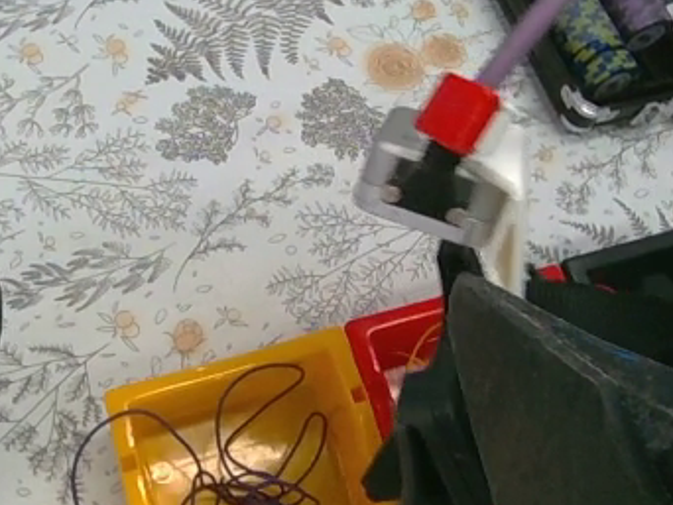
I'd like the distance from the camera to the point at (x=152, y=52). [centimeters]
It's 51.3 centimeters away.

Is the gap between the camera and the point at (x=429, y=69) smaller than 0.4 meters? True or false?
False.

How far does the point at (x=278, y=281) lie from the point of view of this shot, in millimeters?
The camera is 470 millimeters from the point at (x=278, y=281).

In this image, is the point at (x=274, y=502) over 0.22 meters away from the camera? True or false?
True.

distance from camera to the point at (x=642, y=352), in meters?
About 0.227 meters from the camera.

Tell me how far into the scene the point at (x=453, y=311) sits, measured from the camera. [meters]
About 0.158 meters.

